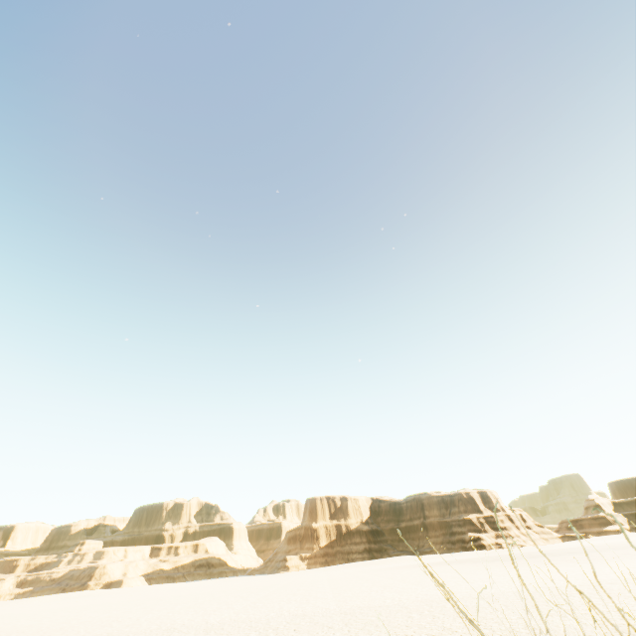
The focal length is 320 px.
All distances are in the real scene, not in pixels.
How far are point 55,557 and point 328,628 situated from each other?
100614 mm

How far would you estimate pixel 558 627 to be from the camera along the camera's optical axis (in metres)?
5.07

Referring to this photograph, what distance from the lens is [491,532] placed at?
238ft

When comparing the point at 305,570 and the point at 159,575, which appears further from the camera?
the point at 159,575

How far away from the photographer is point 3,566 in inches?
2761

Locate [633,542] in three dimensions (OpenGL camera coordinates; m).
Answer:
(38.79, -27.55, -39.09)

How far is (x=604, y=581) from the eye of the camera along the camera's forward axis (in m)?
9.36

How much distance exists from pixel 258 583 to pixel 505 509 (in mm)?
71362

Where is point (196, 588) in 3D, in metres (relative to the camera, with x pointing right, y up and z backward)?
(-15.50, -34.49, -40.50)

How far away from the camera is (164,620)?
11414 mm

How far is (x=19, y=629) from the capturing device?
1374 centimetres

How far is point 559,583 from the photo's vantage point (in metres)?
9.95

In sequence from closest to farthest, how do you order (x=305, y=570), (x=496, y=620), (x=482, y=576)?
(x=496, y=620)
(x=482, y=576)
(x=305, y=570)

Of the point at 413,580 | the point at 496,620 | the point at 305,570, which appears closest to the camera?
the point at 496,620

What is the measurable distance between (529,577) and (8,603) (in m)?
78.5

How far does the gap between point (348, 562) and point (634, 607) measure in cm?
8231

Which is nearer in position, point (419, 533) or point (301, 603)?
point (301, 603)

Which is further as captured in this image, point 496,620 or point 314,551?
point 314,551

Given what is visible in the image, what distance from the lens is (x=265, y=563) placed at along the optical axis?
72.8 meters

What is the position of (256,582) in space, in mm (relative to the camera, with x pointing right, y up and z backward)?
(-7405, -32089, -38531)

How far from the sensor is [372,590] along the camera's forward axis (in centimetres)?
1406

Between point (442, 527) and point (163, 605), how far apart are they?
258ft

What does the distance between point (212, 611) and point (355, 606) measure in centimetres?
668
